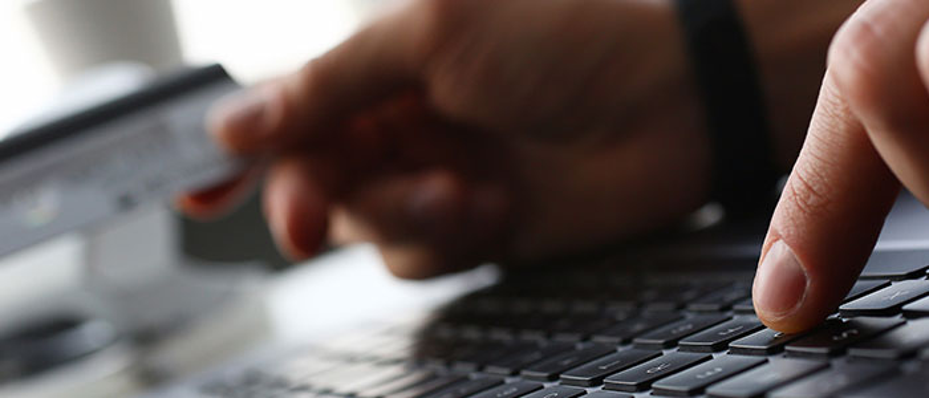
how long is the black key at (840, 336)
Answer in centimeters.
1.7 cm
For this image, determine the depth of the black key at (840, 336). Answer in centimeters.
22.2 cm
